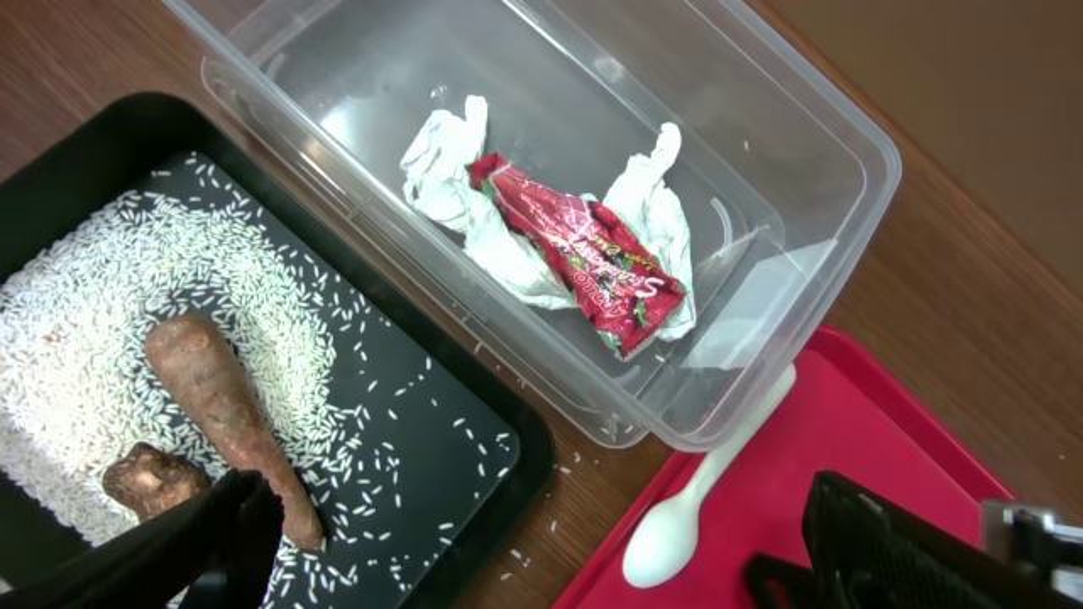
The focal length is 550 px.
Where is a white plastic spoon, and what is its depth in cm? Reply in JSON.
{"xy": [664, 540], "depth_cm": 29.0}
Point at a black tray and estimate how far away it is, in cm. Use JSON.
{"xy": [148, 127], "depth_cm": 27.2}
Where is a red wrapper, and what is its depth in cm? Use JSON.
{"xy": [599, 259], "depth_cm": 29.8}
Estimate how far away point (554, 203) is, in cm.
30.7
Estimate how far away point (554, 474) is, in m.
0.299
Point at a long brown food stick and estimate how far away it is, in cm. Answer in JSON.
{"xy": [190, 352], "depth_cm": 24.7}
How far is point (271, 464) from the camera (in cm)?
25.6
